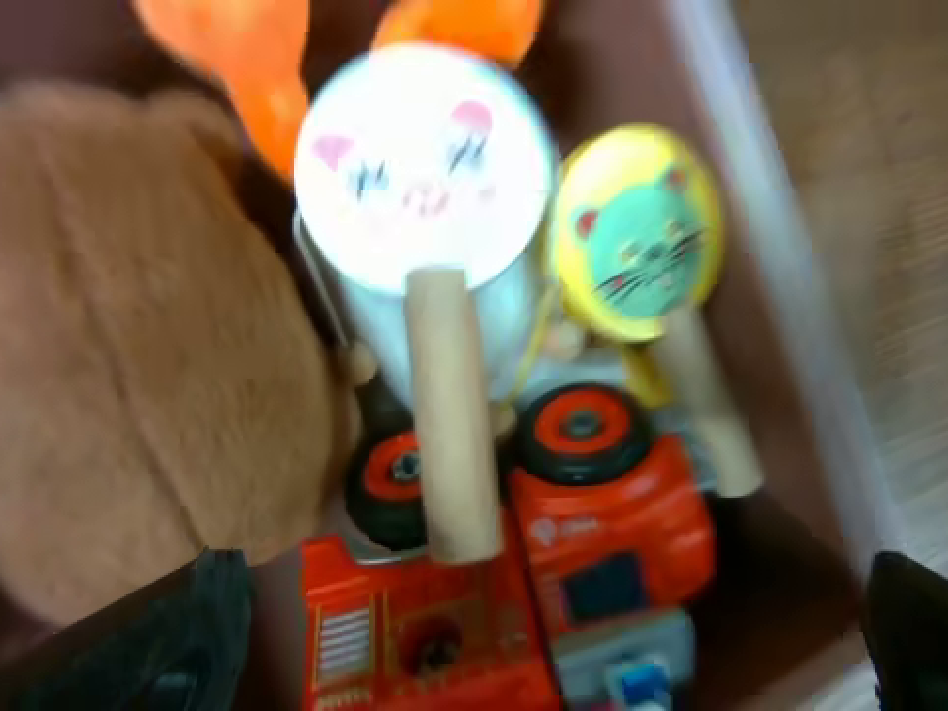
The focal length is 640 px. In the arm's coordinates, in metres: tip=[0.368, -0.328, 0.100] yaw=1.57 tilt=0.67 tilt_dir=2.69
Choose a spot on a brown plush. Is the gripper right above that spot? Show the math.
Brown plush: pixel (107, 336)
Going straight down, the gripper lands at: (498, 548)
Offset right in the image ≈ -0.067 m
Offset up in the image ≈ 0.037 m
Image right, in the arm's axes = (cos(yaw), sin(yaw)) = (cos(1.57), sin(1.57)) = (0.001, 1.000)
Image up, in the arm's axes = (-sin(yaw), cos(yaw)) = (-1.000, 0.001)
Move = offset right × image right + offset up × image up = -0.067 × (0.001, 1.000) + 0.037 × (-1.000, 0.001) = (-0.037, -0.067) m
Target = tip + move = (0.368, -0.328) + (-0.037, -0.067) = (0.331, -0.395) m
Distance to move = √((-0.037)² + (-0.067)²) = 0.077 m
Lined up (within 0.02 m)? 0.077 ≥ 0.02, so no
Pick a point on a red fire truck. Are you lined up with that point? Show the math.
Red fire truck: pixel (522, 575)
Going straight down, the gripper lands at: (498, 548)
Offset right in the image ≈ 0.006 m
Offset up in the image ≈ -0.006 m
Image right, in the arm's axes = (cos(yaw), sin(yaw)) = (cos(1.57), sin(1.57)) = (0.001, 1.000)
Image up, in the arm's axes = (-sin(yaw), cos(yaw)) = (-1.000, 0.001)
Move = offset right × image right + offset up × image up = 0.006 × (0.001, 1.000) + (-0.006) × (-1.000, 0.001) = (0.006, 0.006) m
Target = tip + move = (0.368, -0.328) + (0.006, 0.006) = (0.374, -0.322) m
Distance to move = √(0.006² + 0.006²) = 0.008 m
Lined up (within 0.02 m)? 0.008 < 0.02, so yes
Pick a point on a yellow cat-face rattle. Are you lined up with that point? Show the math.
Yellow cat-face rattle: pixel (638, 220)
Going straight down, the gripper lands at: (498, 548)
Offset right in the image ≈ 0.032 m
Offset up in the image ≈ 0.072 m
Image right, in the arm's axes = (cos(yaw), sin(yaw)) = (cos(1.57), sin(1.57)) = (0.001, 1.000)
Image up, in the arm's axes = (-sin(yaw), cos(yaw)) = (-1.000, 0.001)
Move = offset right × image right + offset up × image up = 0.032 × (0.001, 1.000) + 0.072 × (-1.000, 0.001) = (-0.072, 0.032) m
Target = tip + move = (0.368, -0.328) + (-0.072, 0.032) = (0.296, -0.296) m
Distance to move = √((-0.072)² + 0.032²) = 0.079 m
Lined up (within 0.02 m)? 0.079 ≥ 0.02, so no
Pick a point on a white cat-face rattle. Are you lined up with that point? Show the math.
White cat-face rattle: pixel (423, 158)
Going straight down, the gripper lands at: (498, 548)
Offset right in the image ≈ -0.018 m
Offset up in the image ≈ 0.075 m
Image right, in the arm's axes = (cos(yaw), sin(yaw)) = (cos(1.57), sin(1.57)) = (0.001, 1.000)
Image up, in the arm's axes = (-sin(yaw), cos(yaw)) = (-1.000, 0.001)
Move = offset right × image right + offset up × image up = -0.018 × (0.001, 1.000) + 0.075 × (-1.000, 0.001) = (-0.075, -0.018) m
Target = tip + move = (0.368, -0.328) + (-0.075, -0.018) = (0.293, -0.346) m
Distance to move = √((-0.075)² + (-0.018)²) = 0.077 m
Lined up (within 0.02 m)? 0.077 ≥ 0.02, so no
